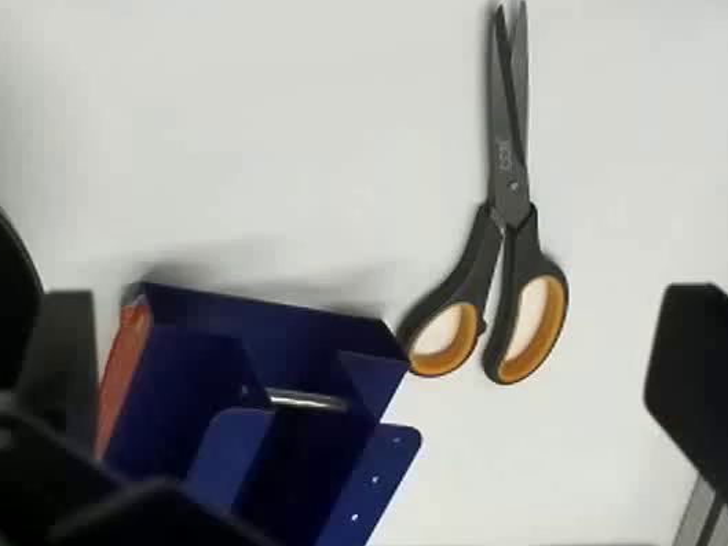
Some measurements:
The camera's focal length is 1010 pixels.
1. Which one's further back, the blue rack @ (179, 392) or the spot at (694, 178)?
the spot at (694, 178)
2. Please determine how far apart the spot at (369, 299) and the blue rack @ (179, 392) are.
Just about 10.6 cm.
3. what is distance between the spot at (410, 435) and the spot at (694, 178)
The distance is about 19.5 cm.
